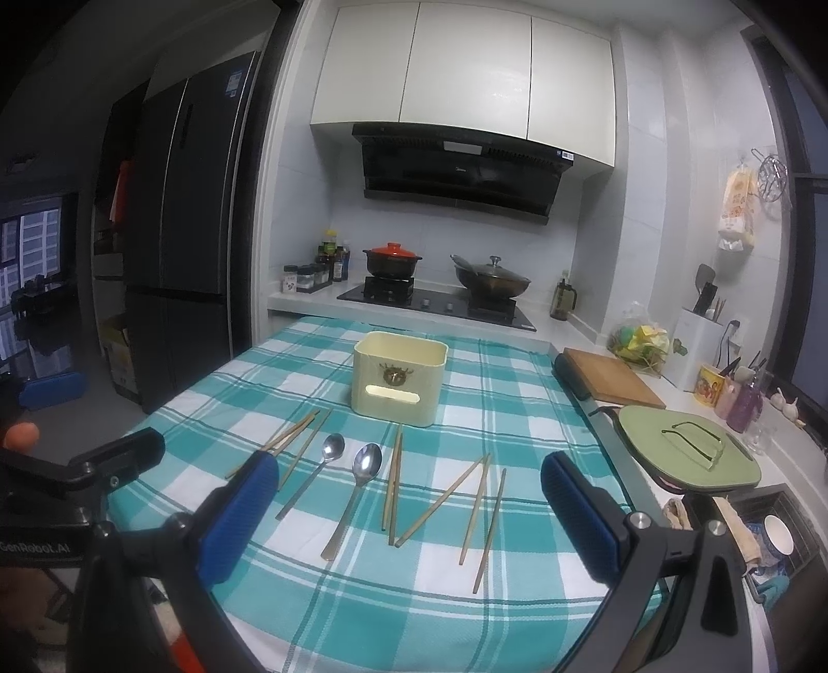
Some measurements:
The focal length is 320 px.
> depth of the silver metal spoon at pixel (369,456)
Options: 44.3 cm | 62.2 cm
44.3 cm
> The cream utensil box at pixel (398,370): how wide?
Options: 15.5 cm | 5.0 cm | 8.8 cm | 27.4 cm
15.5 cm
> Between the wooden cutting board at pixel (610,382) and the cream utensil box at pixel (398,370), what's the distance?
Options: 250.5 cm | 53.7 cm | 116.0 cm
53.7 cm
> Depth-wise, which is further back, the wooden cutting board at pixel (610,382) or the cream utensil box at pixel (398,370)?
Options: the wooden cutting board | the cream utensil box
the wooden cutting board
